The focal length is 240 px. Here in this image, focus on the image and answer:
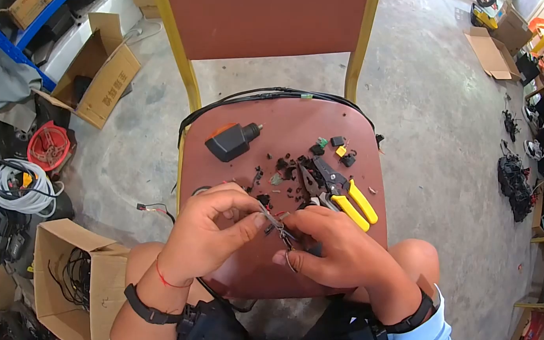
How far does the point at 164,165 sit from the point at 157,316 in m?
0.750

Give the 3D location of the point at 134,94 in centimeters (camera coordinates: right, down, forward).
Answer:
(-65.0, -35.1, 96.8)

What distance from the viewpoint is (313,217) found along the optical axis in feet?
0.850

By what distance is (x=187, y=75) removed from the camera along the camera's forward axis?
0.451 meters

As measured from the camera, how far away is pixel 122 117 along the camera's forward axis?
94.1 centimetres

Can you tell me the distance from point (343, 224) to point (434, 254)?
0.791 feet

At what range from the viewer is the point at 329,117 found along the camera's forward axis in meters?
0.464

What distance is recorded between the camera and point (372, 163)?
0.439m

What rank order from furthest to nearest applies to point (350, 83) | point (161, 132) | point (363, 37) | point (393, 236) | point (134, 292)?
point (161, 132), point (393, 236), point (350, 83), point (363, 37), point (134, 292)

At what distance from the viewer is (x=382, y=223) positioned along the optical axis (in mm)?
409

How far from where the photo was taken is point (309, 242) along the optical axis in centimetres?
29.8

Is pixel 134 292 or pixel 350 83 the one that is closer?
pixel 134 292

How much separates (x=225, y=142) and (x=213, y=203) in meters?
0.166

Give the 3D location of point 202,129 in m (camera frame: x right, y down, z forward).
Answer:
(-0.134, -0.077, 0.447)

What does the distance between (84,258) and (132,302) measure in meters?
0.844

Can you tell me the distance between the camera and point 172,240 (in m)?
0.234

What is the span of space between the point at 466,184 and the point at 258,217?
1.135m

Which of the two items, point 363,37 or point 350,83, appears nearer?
point 363,37

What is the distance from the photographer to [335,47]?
1.527ft

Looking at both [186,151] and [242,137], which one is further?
[186,151]

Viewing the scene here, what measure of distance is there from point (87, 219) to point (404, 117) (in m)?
1.491

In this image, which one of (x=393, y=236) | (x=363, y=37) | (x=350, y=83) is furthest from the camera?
(x=393, y=236)

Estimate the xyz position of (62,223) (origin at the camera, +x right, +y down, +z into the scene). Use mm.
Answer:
(-730, 205, 596)
